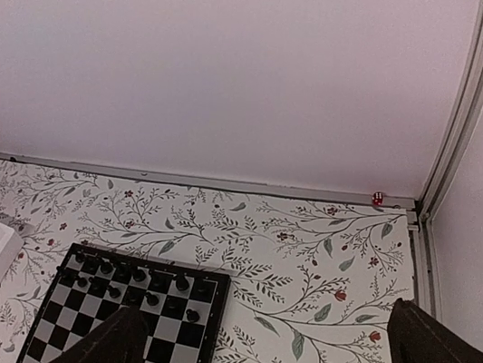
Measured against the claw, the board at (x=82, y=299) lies left.
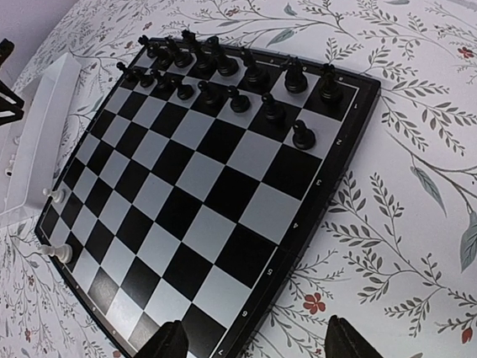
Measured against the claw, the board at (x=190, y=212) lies left.
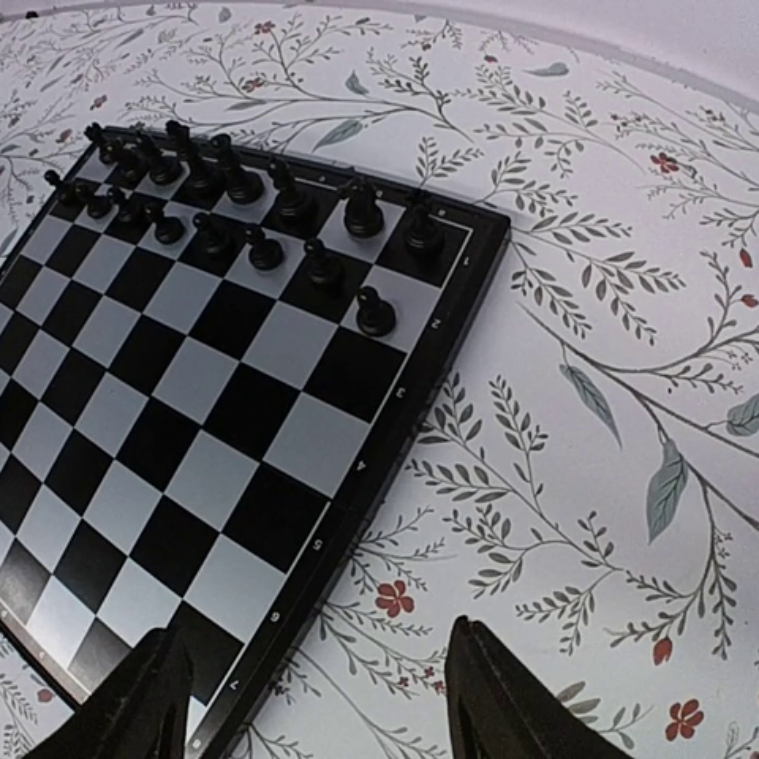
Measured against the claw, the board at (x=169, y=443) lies left.
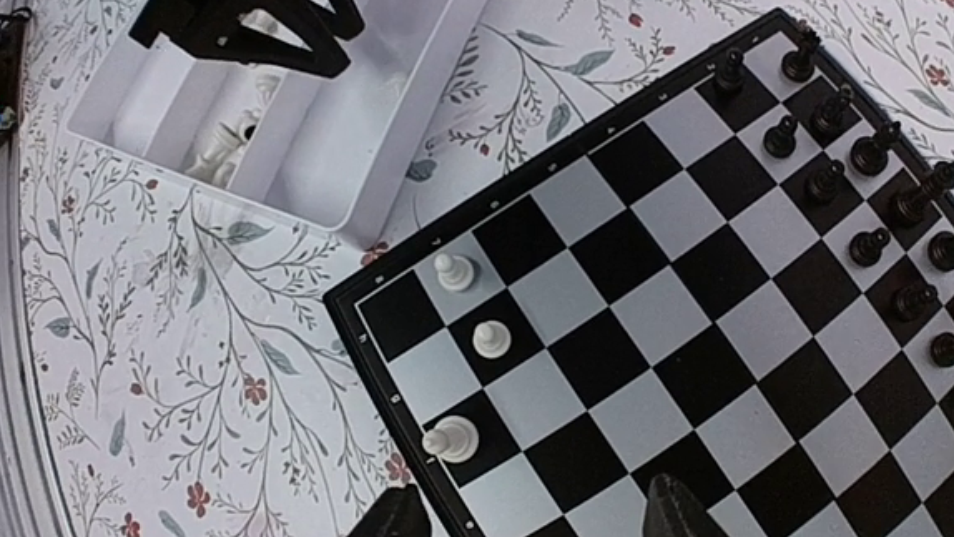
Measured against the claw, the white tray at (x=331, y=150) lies left.
